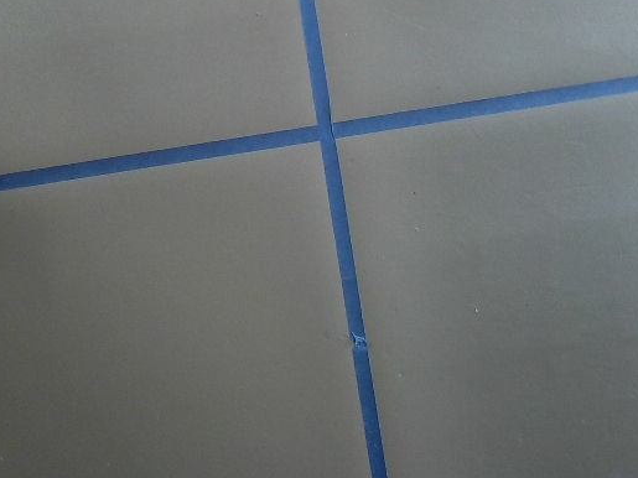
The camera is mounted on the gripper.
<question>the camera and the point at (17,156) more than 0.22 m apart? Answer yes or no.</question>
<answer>yes</answer>
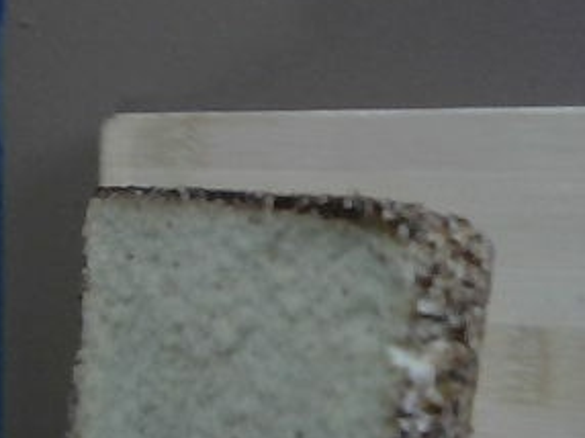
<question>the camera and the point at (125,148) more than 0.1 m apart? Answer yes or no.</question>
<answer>yes</answer>
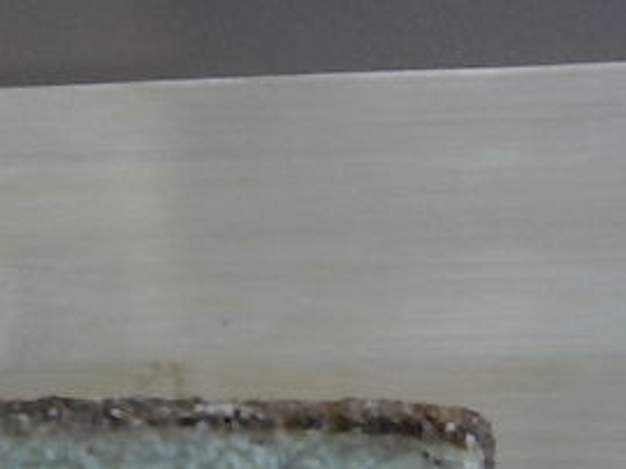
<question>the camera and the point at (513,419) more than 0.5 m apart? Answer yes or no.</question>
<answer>no</answer>
